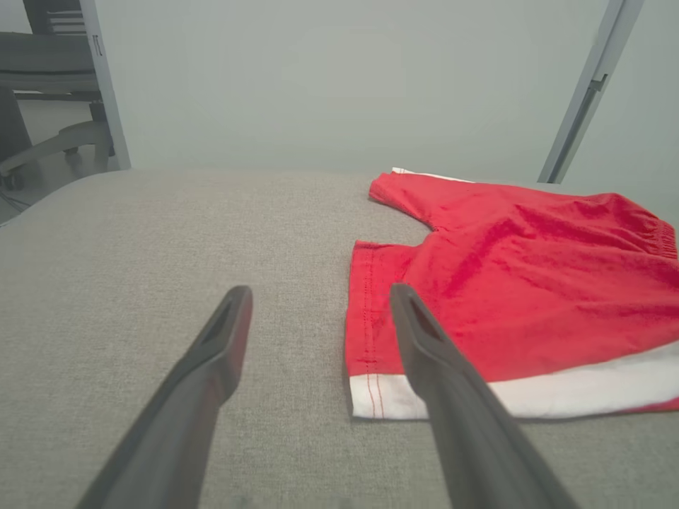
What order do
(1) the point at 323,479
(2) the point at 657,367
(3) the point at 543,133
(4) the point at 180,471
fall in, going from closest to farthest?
(4) the point at 180,471 < (1) the point at 323,479 < (2) the point at 657,367 < (3) the point at 543,133

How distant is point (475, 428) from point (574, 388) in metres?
0.203

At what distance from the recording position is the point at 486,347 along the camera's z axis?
0.228m

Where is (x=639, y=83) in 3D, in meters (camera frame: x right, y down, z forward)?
(0.628, -0.358, 0.721)

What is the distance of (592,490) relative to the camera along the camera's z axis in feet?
0.599

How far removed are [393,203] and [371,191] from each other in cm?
3.0

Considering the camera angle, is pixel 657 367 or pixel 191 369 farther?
pixel 657 367

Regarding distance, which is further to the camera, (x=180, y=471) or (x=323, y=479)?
(x=323, y=479)

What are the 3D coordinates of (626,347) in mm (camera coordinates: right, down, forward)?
(187, 61, 232)

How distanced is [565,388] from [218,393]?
0.733ft

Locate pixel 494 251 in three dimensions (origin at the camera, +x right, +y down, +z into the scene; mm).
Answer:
(132, -3, 306)

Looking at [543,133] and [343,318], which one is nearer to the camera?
[343,318]

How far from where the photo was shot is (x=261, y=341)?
225 millimetres

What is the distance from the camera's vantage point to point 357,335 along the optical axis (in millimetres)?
220

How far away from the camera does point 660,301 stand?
249mm

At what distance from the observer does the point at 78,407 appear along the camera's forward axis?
7.26 inches

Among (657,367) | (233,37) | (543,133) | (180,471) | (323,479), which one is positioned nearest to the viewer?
(180,471)

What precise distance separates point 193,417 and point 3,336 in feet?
0.811

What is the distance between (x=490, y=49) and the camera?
65.5cm

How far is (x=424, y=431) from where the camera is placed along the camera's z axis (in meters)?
0.194

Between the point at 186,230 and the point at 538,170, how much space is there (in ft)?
2.616

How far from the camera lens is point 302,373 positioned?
0.695 ft

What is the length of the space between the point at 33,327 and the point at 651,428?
0.394 meters
